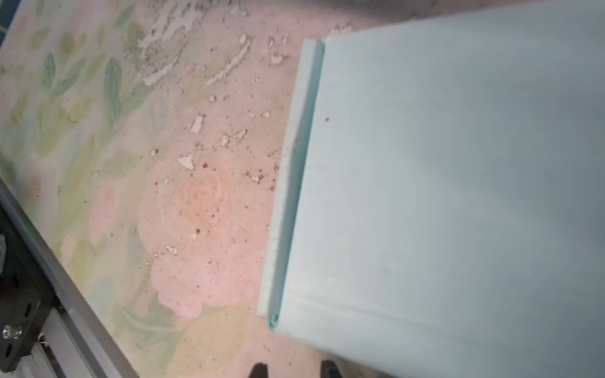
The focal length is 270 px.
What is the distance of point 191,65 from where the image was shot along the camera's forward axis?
20.3 cm

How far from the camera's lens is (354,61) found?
0.340 ft

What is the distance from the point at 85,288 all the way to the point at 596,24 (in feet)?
0.937

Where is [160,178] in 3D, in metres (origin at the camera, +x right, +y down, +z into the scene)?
(-0.099, -0.006, 0.188)

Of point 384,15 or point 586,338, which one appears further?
point 384,15

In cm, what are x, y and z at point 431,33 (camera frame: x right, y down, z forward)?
(4.1, -4.6, 9.5)

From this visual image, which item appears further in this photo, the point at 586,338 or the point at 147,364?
the point at 147,364

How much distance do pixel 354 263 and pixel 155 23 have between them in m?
0.249

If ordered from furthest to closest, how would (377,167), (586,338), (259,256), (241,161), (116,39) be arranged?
(116,39), (241,161), (259,256), (377,167), (586,338)

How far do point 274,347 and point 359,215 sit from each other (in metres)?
0.081

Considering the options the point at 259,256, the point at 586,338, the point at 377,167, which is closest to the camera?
the point at 586,338

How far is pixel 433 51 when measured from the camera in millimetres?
93

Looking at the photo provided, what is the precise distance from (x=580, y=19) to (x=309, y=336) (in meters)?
0.110

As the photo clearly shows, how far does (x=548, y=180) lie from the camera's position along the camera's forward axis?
0.073m

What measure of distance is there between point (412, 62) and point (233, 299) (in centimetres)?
12.8

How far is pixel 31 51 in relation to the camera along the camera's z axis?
0.326m

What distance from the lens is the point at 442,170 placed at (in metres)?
0.084

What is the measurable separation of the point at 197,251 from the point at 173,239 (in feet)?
0.074

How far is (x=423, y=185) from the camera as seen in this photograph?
0.278ft

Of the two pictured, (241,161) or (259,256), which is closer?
(259,256)

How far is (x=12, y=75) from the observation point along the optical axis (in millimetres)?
336

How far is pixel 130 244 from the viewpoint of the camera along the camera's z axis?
185 mm

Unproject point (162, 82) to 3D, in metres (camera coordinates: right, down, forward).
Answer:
(-0.106, -0.074, 0.212)
